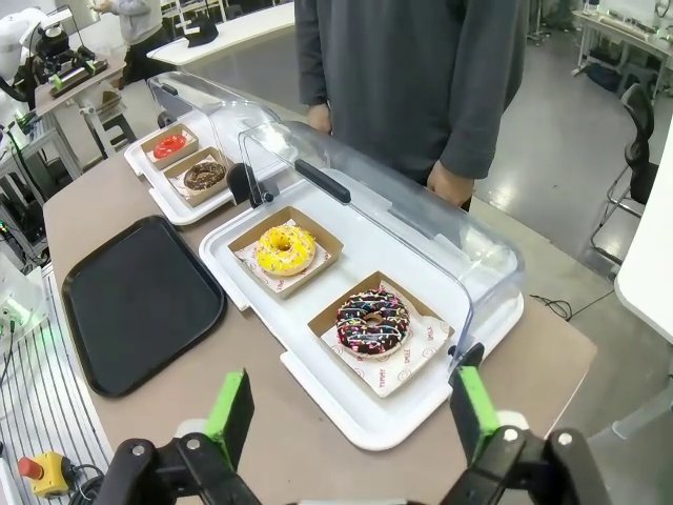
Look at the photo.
**Question:** Give the depth of the surface at (46,490) relative to the camera. (in cm) Tell me briefly.
**Answer:** The camera is separated from the surface at (46,490) by 43.3 centimeters.

**Question:** Let me check the distance from the surface at (510,295) to the surface at (595,239). (in cm) Tell me briefly.
**Answer:** The distance from the surface at (510,295) to the surface at (595,239) is 158.2 centimeters.

**Question:** the camera and the surface at (272,130) less than 80 centimeters apart? Answer yes or no.
**Answer:** yes

